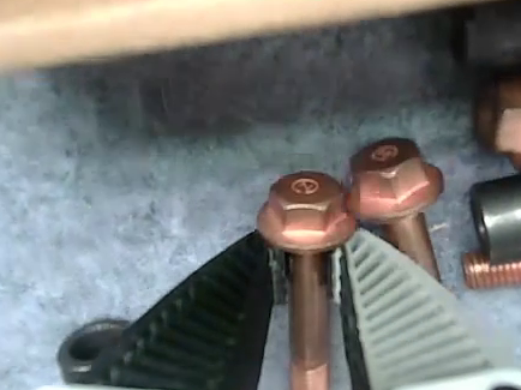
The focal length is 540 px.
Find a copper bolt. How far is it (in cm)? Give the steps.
Pixel: (395, 185)
Edges: (348, 205), (424, 208)
Size in pixels = √((424 − 348)² + (208 − 205)²) = 76 px
True size ≈ 1.4 cm
Distance from the camera = focal length × true size ÷ size in pixels = 540 × 1.4 ÷ 76 = 9.9 cm
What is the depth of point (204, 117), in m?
0.12
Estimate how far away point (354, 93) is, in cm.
11.4
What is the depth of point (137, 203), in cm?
12.5
